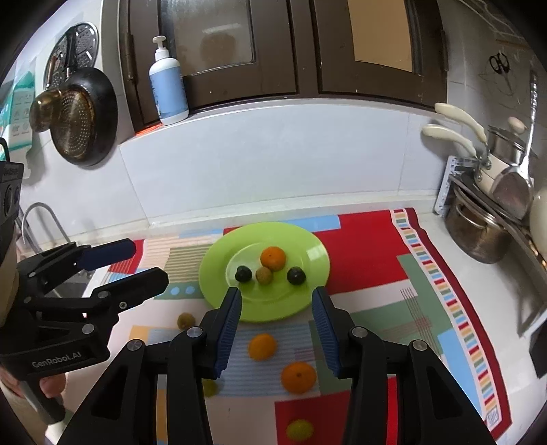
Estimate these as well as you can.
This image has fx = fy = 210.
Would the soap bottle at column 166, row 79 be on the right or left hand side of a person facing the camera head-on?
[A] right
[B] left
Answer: [A]
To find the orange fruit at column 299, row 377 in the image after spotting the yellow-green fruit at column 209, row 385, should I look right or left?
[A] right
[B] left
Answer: [A]
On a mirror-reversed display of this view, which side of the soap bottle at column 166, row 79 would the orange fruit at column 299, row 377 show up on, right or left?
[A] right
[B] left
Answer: [B]
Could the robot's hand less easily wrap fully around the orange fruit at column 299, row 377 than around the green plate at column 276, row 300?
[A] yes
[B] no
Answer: [B]
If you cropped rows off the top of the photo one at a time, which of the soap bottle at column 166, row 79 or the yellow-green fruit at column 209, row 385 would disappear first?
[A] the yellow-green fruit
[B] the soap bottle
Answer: [B]
